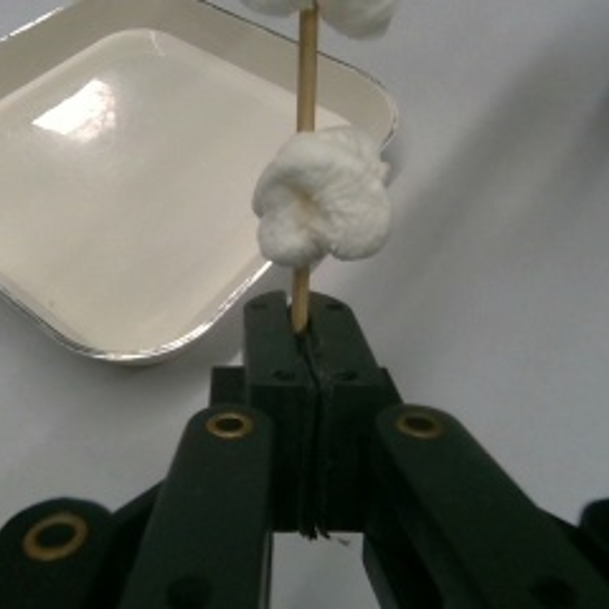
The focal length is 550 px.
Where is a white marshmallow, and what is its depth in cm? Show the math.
Position in the image: (320, 206)
Edges: (313, 134), (329, 252)
Apparent size = sqrt((329 - 313)^2 + (252 - 134)^2) = 119 px
True size ≈ 1.9 cm
Distance = focal length * true size / apparent size = 550 * 1.9 / 119 = 8.8 cm
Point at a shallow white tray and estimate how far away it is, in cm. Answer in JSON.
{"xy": [72, 156], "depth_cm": 20.6}
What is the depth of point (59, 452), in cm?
14.6
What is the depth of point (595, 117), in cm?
22.5
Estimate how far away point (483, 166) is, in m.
0.209
